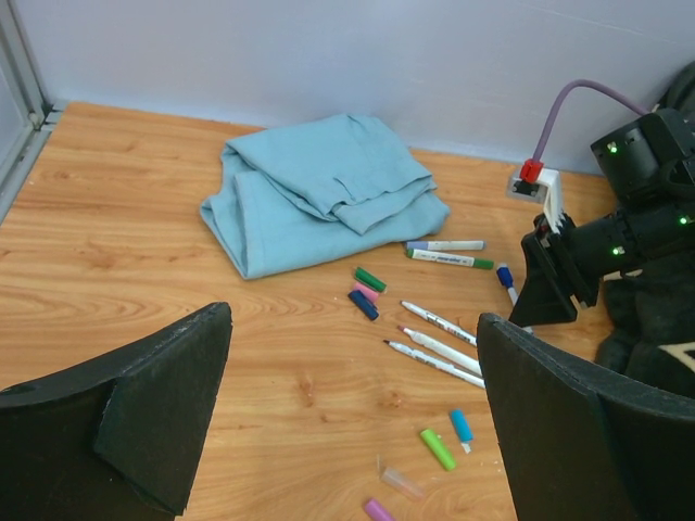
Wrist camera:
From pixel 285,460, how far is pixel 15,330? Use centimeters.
approx 27.5 cm

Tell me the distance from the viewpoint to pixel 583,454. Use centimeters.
About 7.8 cm from the camera.

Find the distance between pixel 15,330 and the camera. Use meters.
Estimated at 0.386 m.

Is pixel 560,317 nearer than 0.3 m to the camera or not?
No

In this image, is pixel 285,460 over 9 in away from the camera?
Yes

